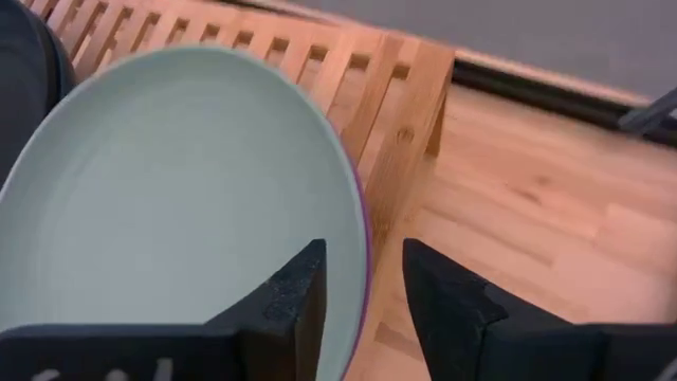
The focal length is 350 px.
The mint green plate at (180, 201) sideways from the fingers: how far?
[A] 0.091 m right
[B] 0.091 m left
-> [B]
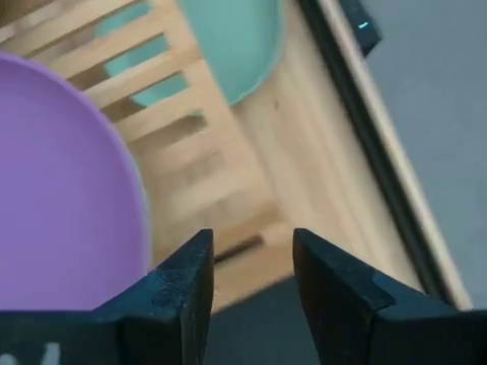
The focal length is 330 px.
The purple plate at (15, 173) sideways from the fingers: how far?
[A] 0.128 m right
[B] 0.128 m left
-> [B]
